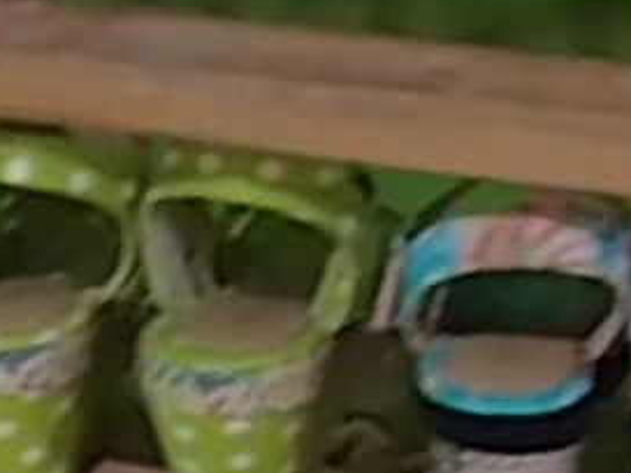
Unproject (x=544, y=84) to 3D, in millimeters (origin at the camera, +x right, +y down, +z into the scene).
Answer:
(67, -45, 518)

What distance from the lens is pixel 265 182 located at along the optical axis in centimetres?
58.4

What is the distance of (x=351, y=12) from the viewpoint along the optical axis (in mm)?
900

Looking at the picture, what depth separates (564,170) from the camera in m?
0.51

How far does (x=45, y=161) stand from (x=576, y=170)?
0.19 m

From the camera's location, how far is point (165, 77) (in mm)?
538

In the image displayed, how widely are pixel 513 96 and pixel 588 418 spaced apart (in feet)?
0.38

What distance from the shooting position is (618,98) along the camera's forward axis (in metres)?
0.52

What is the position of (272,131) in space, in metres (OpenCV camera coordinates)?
(-0.013, -0.032, 0.538)

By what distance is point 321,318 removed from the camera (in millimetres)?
625

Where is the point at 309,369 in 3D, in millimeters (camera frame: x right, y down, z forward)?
(-2, 45, 598)

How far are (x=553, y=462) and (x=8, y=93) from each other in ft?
0.68

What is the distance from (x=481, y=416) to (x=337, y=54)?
124mm

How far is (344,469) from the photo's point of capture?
1.03 m

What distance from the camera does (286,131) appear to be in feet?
1.75

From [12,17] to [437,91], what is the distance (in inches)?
5.46

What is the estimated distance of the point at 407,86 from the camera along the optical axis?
1.729 ft
